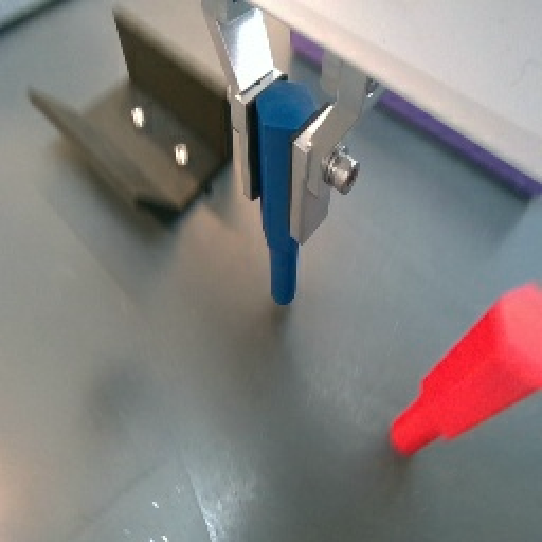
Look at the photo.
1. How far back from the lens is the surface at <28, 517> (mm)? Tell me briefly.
The camera depth at the surface at <28, 517> is 158 mm.
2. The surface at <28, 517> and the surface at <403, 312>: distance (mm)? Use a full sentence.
As the crow flies, the surface at <28, 517> to the surface at <403, 312> is 218 mm.
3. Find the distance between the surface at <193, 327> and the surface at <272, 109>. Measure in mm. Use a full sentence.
In the real scene, the surface at <193, 327> and the surface at <272, 109> are separated by 117 mm, point to point.
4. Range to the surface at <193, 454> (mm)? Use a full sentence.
The distance between the lens and the surface at <193, 454> is 171 mm.
